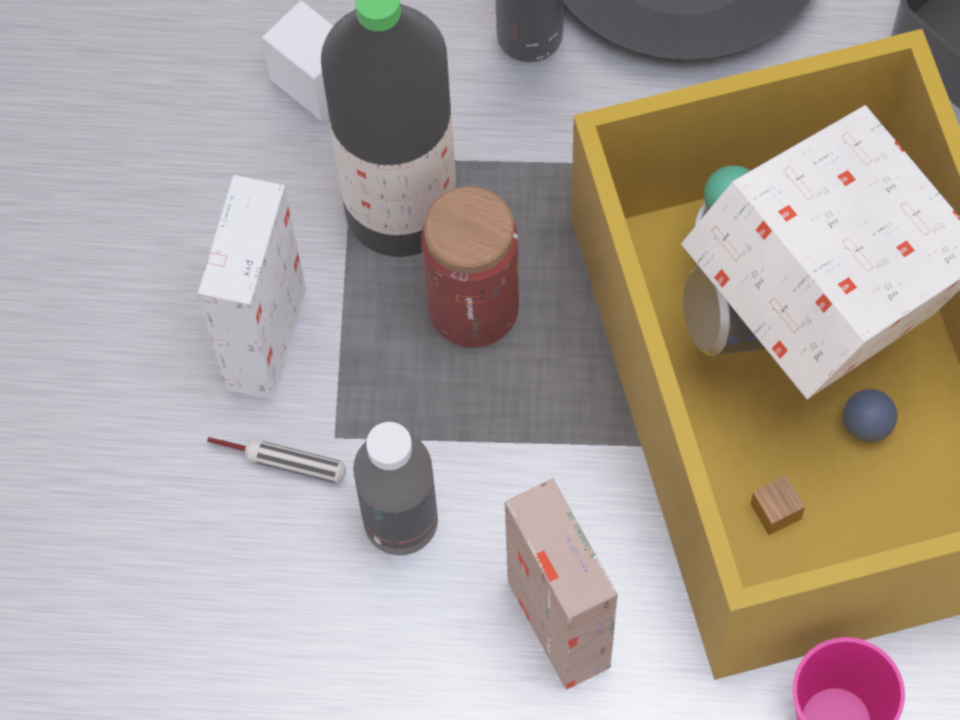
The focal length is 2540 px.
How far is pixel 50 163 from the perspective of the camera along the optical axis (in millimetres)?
1990

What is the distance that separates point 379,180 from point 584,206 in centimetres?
15.4

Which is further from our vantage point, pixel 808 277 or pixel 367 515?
pixel 367 515

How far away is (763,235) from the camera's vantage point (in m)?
1.69

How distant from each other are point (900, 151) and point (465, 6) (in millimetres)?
436

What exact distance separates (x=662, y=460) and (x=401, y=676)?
0.24m

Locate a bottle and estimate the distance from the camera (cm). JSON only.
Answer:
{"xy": [389, 121], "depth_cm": 174.8}

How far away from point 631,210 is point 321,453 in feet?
0.99

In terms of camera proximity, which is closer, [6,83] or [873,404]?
[873,404]

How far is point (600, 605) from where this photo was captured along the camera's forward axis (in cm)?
166.3

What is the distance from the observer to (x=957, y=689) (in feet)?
5.95

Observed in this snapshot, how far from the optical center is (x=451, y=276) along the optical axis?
1804mm

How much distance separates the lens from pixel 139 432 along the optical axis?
1.90m

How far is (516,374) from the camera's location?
1.91 m

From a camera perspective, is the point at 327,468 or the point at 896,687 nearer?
the point at 896,687

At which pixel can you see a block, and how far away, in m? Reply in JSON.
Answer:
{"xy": [299, 56], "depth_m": 1.944}

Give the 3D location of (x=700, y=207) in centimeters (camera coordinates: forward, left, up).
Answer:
(196.0, -17.0, 11.8)

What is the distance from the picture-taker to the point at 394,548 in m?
1.85

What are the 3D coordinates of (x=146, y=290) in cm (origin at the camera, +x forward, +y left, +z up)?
(194.7, 25.6, 5.3)
